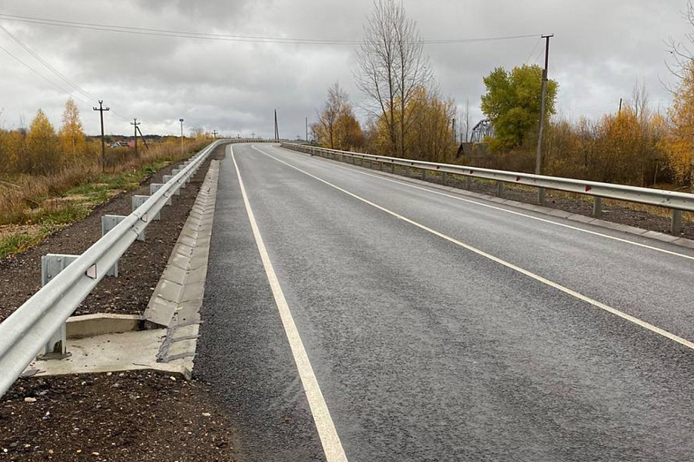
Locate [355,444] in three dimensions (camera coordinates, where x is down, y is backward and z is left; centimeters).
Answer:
(125, -353, -5)

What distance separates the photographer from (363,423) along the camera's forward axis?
379cm

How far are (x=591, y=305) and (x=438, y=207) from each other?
9388mm

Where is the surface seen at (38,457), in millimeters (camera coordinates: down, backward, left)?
(1190, -3265, 1613)

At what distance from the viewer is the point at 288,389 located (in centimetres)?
434

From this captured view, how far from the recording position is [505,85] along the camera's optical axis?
244ft

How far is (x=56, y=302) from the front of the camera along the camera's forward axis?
4.12 metres

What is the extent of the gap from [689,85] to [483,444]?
4623 centimetres

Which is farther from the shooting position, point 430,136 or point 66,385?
point 430,136

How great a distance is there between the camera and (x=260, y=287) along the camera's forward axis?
24.0 ft

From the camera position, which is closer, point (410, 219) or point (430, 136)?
point (410, 219)

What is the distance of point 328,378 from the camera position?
4513 millimetres

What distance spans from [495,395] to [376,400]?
0.83 m

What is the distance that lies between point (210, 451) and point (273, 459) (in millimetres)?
374

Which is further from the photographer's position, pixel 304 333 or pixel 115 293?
pixel 115 293

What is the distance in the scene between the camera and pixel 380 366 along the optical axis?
4.74 meters

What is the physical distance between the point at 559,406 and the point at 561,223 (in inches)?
388

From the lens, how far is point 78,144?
79735 mm

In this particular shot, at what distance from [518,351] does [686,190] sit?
157ft

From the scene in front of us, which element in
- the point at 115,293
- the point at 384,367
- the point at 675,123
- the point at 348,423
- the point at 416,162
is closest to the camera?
the point at 348,423

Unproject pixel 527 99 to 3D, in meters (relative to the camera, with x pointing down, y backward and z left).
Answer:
(-15.91, -72.46, -21.87)

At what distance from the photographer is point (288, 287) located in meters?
7.26

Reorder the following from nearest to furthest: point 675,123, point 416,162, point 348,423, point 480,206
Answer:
1. point 348,423
2. point 480,206
3. point 416,162
4. point 675,123
